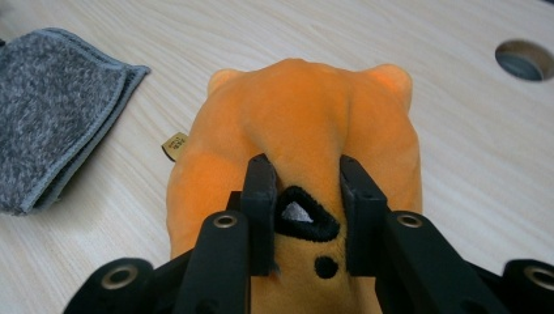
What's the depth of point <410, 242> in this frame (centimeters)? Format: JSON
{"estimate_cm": 6.2}
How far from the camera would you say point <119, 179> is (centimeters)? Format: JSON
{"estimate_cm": 21.3}
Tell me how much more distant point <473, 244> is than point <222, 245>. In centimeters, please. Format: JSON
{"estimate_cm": 12.2}
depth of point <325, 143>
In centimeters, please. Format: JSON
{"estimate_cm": 9.3}
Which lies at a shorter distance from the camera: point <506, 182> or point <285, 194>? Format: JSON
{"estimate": "point <285, 194>"}
